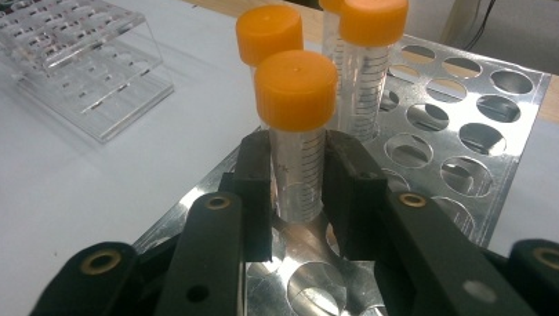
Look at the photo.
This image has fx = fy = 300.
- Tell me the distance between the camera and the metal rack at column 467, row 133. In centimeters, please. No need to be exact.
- About 13 cm.
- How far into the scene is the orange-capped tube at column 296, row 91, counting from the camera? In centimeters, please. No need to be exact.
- About 6 cm.
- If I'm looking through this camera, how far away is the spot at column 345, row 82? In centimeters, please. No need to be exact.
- About 12 cm.
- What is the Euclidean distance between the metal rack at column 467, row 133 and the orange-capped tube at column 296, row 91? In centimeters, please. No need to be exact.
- About 10 cm.
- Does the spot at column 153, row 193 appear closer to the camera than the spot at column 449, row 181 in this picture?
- Nope.
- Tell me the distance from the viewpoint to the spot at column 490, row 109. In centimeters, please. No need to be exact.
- About 14 cm.
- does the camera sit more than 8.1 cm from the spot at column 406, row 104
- Yep.
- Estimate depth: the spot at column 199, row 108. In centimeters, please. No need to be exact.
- About 26 cm.
